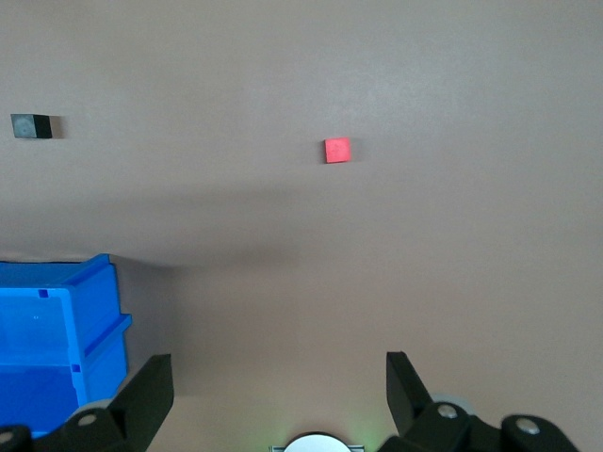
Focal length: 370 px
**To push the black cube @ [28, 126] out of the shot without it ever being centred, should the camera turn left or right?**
right

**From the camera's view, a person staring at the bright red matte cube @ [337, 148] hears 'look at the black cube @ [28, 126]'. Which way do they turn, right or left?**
left

